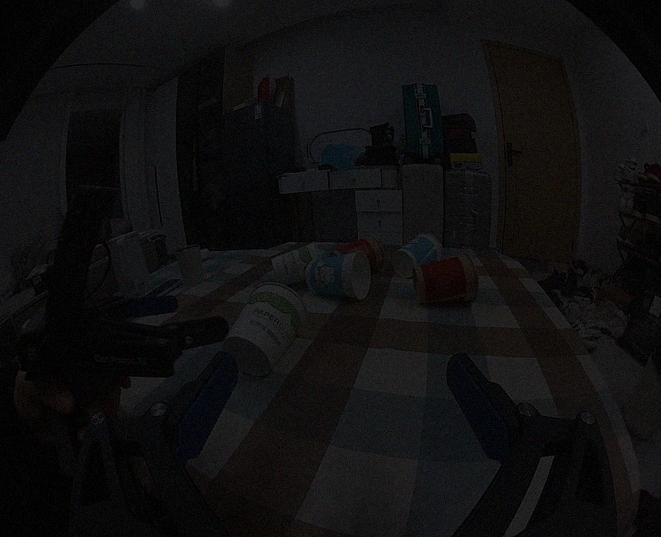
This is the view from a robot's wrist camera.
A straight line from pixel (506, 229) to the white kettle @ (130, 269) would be 2.69 meters long.
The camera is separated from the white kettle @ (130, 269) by 0.67 meters.
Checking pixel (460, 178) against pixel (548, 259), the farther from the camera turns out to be pixel (548, 259).
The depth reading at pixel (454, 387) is 0.10 meters.
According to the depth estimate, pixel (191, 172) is 2.22 meters from the camera.
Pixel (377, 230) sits 1.89 meters from the camera.
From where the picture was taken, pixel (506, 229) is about 1.98 meters away.
